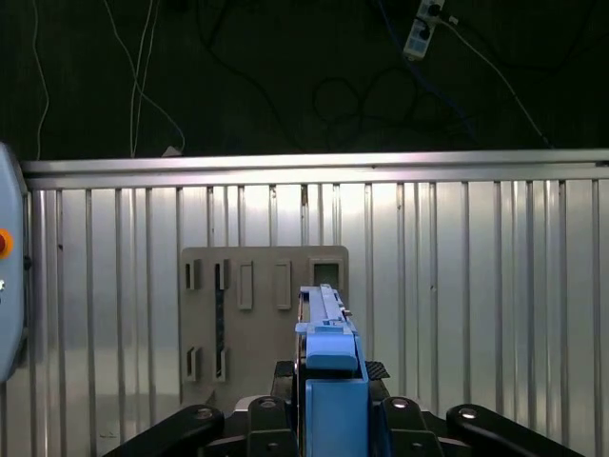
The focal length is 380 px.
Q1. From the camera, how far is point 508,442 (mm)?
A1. 99

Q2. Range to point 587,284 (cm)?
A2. 45.5

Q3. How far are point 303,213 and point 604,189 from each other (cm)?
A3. 37.0

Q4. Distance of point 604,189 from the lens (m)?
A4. 0.455

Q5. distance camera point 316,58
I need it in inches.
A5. 50.9

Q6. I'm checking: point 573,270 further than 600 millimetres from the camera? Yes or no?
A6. No

